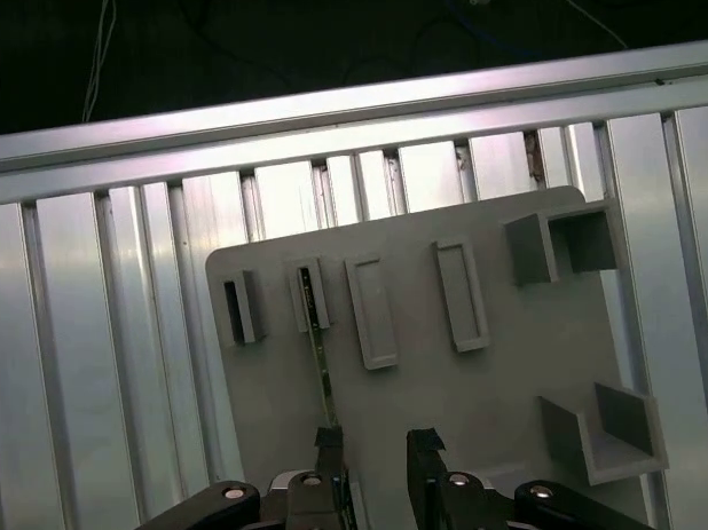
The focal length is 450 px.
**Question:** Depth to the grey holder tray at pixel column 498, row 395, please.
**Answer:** 24.0 cm.

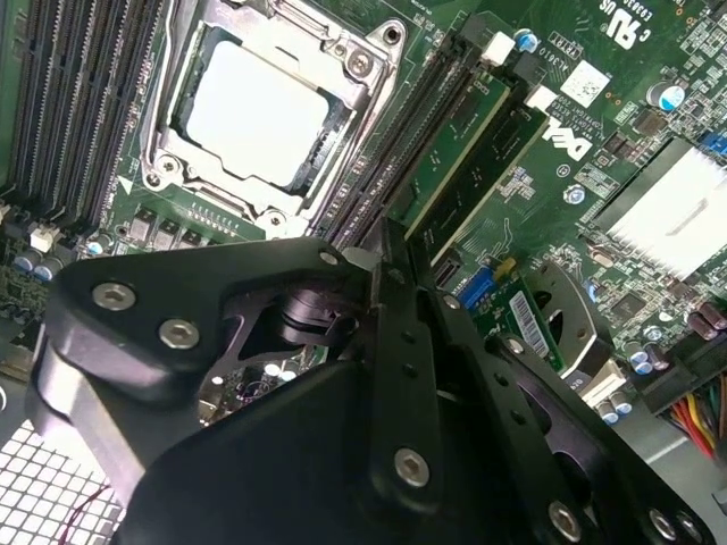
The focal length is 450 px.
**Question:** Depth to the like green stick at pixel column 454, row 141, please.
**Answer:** 15.7 cm.

